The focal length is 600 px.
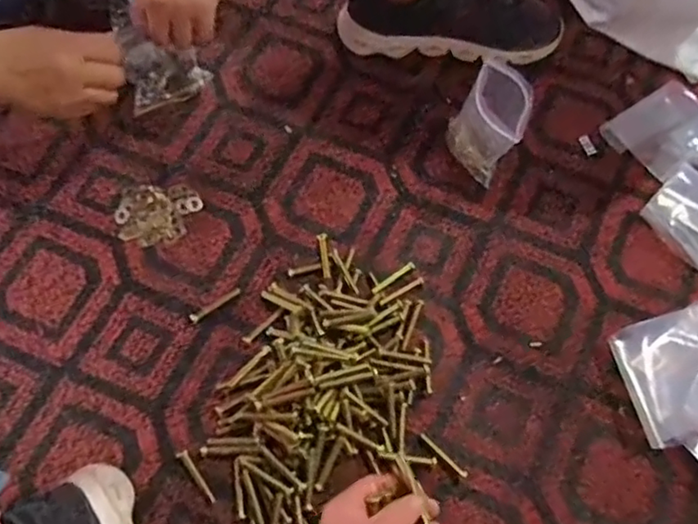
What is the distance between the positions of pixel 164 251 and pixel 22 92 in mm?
188

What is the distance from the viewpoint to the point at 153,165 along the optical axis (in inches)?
26.37

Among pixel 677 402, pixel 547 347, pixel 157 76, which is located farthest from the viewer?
pixel 157 76

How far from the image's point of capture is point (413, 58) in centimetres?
71.2

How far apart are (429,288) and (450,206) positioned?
99mm

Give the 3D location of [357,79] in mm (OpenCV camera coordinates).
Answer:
(11, -216, 715)

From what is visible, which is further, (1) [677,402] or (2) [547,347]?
(2) [547,347]

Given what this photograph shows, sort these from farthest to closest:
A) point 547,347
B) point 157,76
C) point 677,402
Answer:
point 157,76 > point 547,347 > point 677,402

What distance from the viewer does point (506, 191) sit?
2.138 feet

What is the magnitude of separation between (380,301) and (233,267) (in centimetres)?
15.6

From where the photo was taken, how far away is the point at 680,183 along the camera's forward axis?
63.0 centimetres

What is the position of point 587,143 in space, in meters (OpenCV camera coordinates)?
(0.269, -0.133, 0.667)

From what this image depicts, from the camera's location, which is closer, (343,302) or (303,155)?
(343,302)

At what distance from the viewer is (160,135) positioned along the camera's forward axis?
689 mm

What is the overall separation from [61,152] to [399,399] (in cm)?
45.8

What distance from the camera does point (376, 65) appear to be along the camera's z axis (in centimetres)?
72.0

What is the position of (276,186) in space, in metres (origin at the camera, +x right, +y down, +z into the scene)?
(-0.077, -0.082, 0.657)

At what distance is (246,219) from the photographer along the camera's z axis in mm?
643

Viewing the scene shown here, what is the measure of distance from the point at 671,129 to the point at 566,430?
0.365 meters

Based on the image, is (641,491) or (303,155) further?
(303,155)

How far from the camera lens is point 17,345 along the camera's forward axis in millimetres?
596

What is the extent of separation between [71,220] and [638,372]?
0.584 m

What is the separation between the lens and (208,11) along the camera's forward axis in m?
0.565
